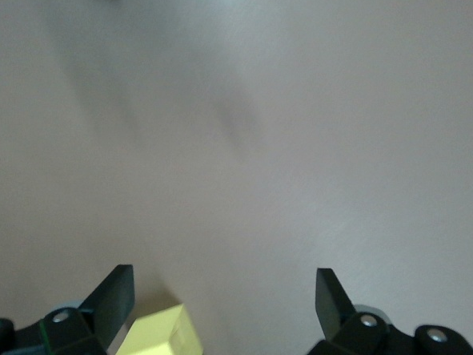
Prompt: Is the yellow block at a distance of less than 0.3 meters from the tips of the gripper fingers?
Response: Yes.

